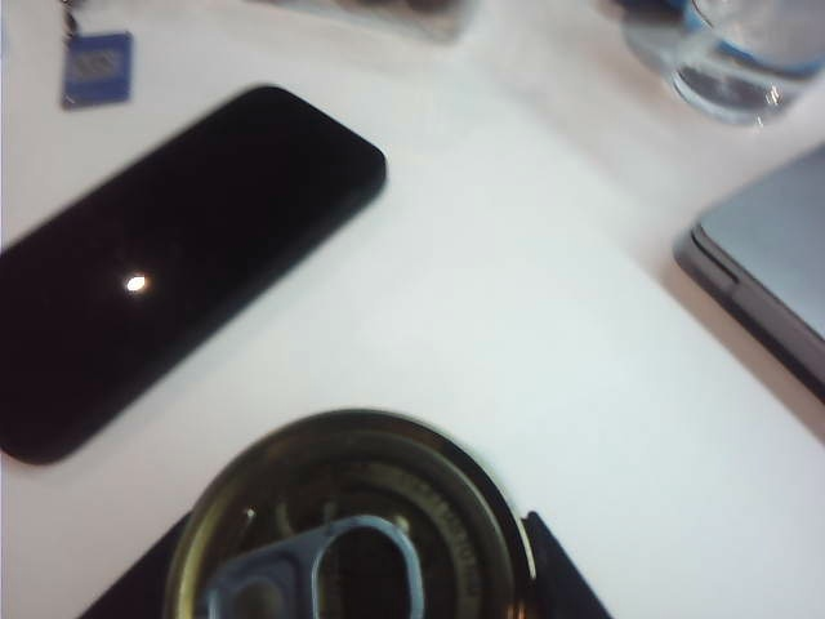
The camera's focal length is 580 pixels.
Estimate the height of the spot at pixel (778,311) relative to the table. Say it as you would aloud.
eighteen millimetres

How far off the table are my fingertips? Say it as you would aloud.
seventy-six millimetres

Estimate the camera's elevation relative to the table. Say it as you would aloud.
one hundred seventy-seven millimetres

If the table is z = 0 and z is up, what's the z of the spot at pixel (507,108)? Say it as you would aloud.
zero millimetres

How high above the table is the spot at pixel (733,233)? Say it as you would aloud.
twenty-one millimetres

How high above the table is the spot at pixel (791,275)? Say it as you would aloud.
twenty-two millimetres

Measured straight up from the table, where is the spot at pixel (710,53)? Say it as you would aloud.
twenty-five millimetres

